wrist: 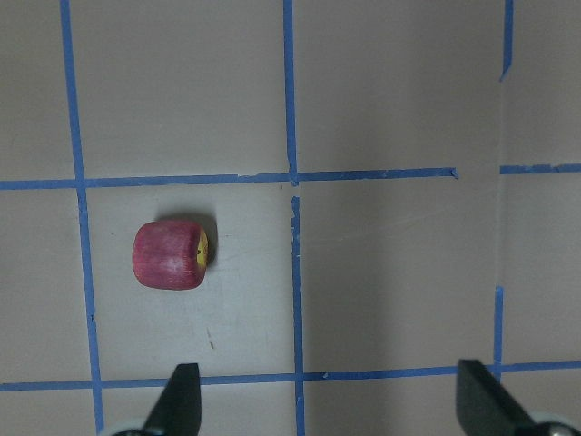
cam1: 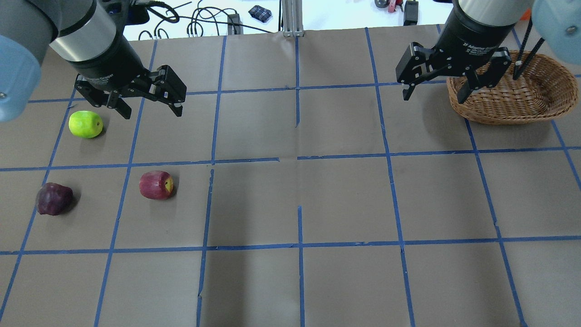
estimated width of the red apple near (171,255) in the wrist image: 7.7 cm
